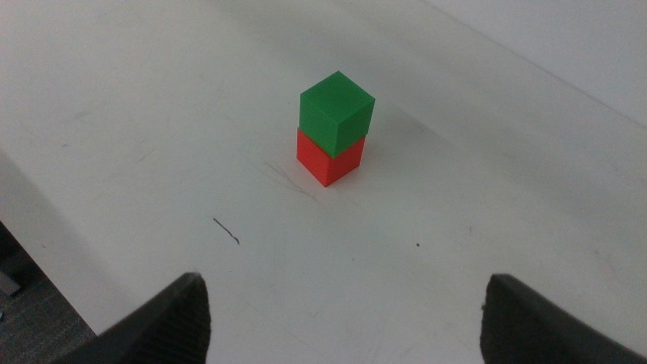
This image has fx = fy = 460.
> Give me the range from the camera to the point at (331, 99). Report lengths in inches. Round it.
The camera is 16 inches from the point at (331, 99).
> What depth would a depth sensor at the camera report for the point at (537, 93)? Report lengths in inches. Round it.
Approximately 24 inches.
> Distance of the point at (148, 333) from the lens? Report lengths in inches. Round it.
Depth: 3 inches.
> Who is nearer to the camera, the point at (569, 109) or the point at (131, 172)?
It's the point at (131, 172).
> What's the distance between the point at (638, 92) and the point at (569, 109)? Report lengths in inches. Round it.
I get 3 inches.
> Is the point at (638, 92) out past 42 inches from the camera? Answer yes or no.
no
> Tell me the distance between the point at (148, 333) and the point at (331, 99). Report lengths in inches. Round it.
About 14 inches apart.
